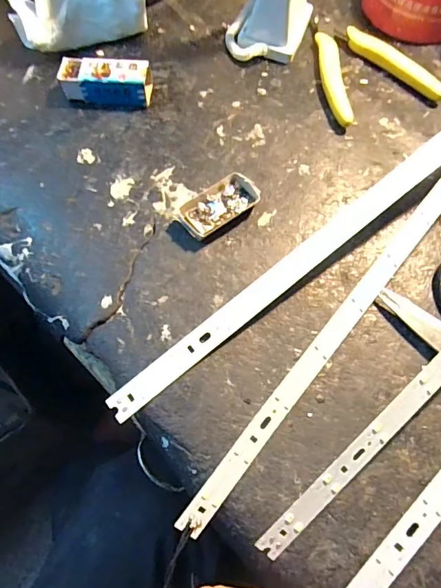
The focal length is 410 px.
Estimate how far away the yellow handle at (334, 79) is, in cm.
30.1
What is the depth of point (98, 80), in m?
0.28
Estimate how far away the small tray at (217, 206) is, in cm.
25.5
